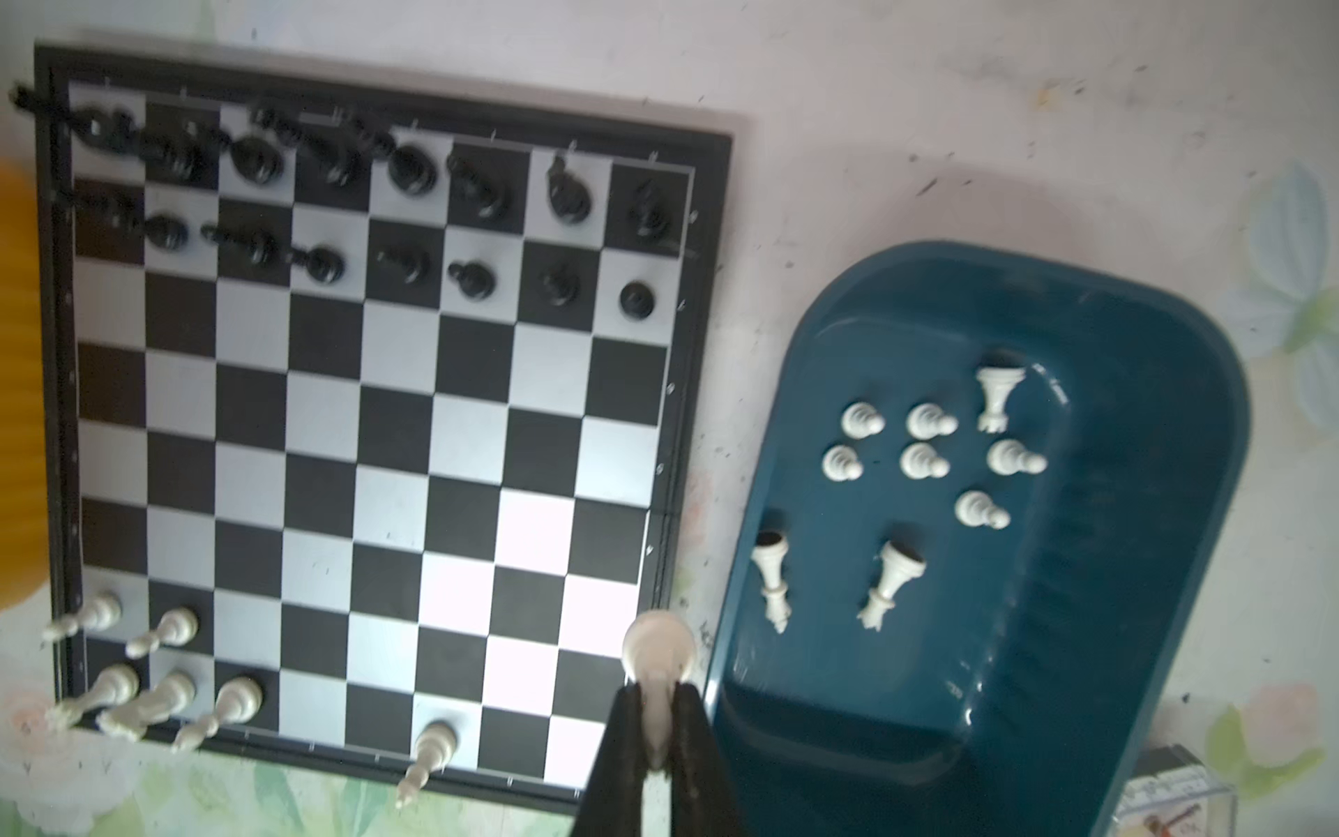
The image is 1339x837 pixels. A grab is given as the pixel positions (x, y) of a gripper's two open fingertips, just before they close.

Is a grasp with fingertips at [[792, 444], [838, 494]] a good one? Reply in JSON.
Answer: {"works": false, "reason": "misses"}

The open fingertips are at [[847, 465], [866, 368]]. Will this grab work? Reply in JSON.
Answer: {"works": false, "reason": "blocked"}

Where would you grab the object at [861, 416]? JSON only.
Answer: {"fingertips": [[828, 402], [885, 433]]}

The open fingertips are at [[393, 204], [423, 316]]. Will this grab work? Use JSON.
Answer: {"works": true}

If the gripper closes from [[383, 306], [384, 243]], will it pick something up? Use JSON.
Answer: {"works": false, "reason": "slips"}

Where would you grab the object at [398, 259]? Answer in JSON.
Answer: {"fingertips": [[400, 291], [412, 232]]}

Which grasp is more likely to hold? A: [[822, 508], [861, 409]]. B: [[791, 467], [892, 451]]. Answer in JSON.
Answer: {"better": "B", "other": "blocked"}

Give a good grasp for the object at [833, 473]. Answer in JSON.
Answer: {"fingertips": [[812, 435], [863, 488]]}

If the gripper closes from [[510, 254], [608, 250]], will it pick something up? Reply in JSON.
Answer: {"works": false, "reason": "slips"}

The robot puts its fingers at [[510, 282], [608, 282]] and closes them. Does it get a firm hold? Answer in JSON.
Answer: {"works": true}

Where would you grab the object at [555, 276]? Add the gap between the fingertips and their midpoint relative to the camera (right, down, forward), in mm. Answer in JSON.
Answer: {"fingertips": [[509, 294], [610, 275]], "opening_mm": 46, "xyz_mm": [-43, -66, 210]}

